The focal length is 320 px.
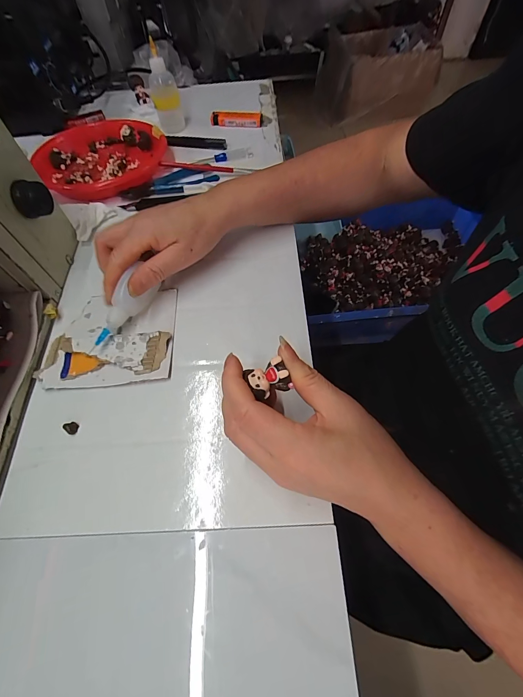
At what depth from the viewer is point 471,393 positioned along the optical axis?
0.223 metres

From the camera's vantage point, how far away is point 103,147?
0.472 m

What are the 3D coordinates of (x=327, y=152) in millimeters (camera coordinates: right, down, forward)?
(68, -201, 324)

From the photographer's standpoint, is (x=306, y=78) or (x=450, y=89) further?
(x=450, y=89)

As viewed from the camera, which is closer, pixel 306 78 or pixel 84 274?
pixel 84 274

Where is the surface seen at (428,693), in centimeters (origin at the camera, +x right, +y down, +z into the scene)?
(36.8, 76.0, 69.5)

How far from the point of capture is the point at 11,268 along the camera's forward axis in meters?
0.277

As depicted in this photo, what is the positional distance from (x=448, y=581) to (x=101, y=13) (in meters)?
0.825

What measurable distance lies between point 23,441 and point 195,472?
14.7cm

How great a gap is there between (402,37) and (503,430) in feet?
7.317

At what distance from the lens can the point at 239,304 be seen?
1.066 ft

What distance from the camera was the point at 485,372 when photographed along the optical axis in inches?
8.38

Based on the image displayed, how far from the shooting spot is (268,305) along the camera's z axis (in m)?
0.323

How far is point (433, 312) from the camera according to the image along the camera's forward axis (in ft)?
0.820

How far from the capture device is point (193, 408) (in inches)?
10.63

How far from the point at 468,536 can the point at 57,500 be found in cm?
28.3

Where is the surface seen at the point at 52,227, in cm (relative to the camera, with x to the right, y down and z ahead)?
(-22.1, -12.8, 33.4)

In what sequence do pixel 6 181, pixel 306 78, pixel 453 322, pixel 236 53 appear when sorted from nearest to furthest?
1. pixel 453 322
2. pixel 6 181
3. pixel 236 53
4. pixel 306 78

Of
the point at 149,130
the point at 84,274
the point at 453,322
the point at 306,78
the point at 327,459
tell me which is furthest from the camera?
the point at 306,78

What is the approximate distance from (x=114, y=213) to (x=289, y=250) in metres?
0.224

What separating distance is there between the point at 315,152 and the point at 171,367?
261 mm

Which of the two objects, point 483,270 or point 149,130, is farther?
point 149,130

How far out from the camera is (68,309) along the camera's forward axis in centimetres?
32.5
